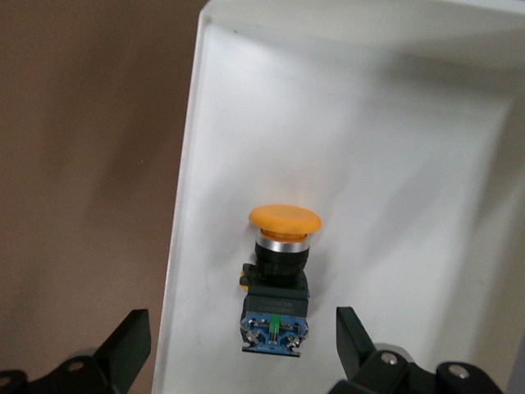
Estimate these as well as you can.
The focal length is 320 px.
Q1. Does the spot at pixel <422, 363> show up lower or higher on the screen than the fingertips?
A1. lower

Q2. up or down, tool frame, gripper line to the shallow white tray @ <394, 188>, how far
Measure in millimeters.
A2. 63 mm up

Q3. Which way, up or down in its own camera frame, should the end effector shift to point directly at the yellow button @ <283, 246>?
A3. up

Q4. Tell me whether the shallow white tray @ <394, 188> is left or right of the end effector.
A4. right

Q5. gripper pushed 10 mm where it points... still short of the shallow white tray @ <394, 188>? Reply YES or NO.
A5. YES

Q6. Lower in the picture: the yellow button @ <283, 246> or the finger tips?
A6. the finger tips

